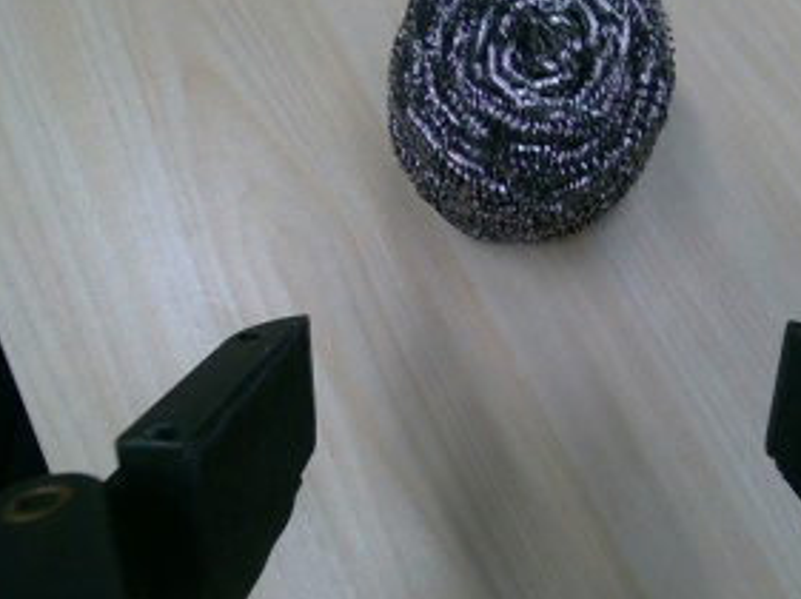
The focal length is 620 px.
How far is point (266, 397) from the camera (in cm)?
7.8
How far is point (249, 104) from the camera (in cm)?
15.7
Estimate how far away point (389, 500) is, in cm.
14.0
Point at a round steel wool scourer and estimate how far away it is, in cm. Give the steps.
Pixel: (531, 92)
Endpoints: (389, 102), (668, 102)
Apparent span = 668 - 389 = 279 px
Real span ≈ 5.6 cm
Depth = focal length × real span / apparent span = 620 × 5.6 / 279 = 12.4 cm
